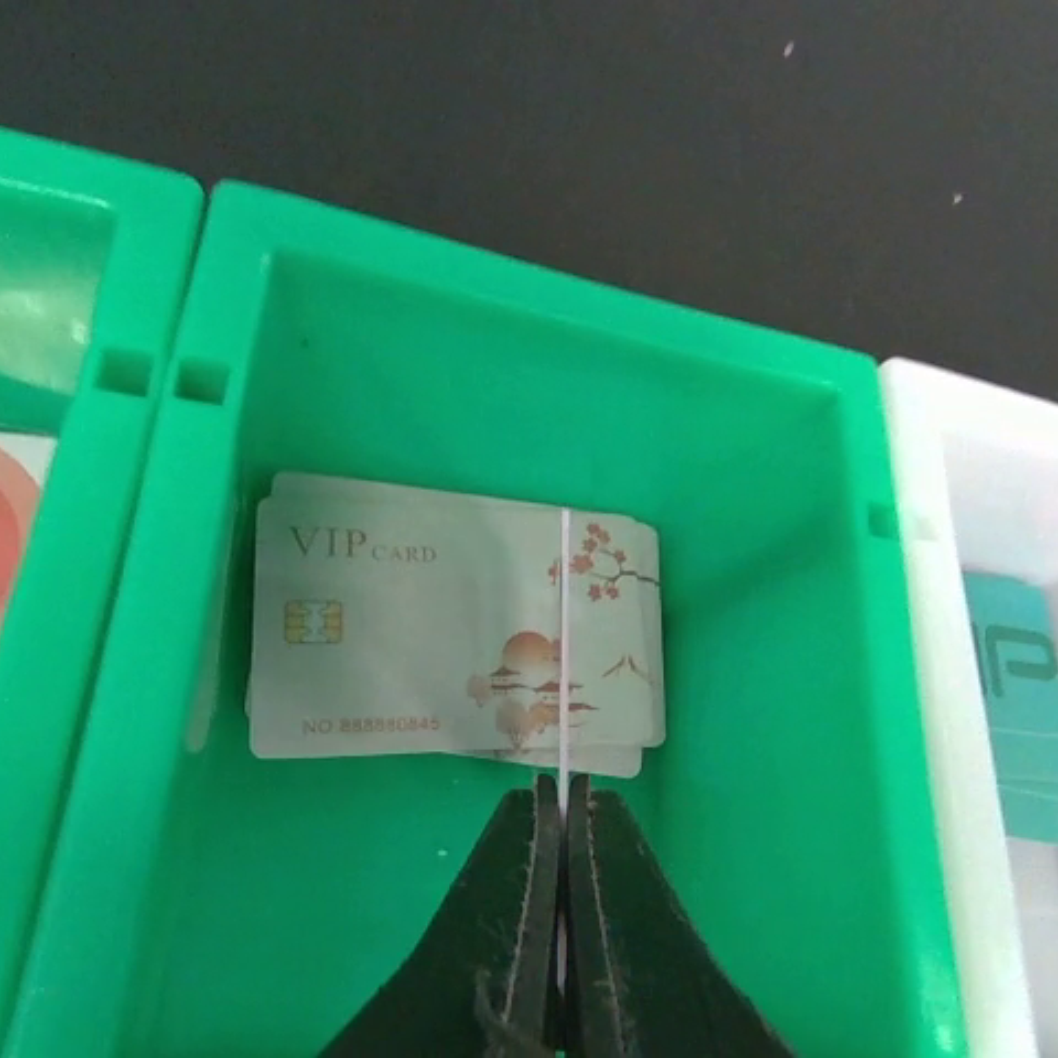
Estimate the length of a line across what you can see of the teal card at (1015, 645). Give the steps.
True size ≈ 4.2 cm
Endpoints: (1004, 578), (1030, 733)
Apparent size = √((1030 - 1004)² + (733 - 578)²) = 157 px
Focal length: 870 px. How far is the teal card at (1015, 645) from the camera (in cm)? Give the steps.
Distance = focal length × true size / apparent size = 870 × 4.2 / 157 = 23.3 cm
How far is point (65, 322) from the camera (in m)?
0.141
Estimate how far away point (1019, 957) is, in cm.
12.6
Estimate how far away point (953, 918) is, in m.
0.127
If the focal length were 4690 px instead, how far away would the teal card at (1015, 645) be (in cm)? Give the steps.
Distance = focal length × true size / apparent size = 4690 × 4.2 / 157 = 125.5 cm
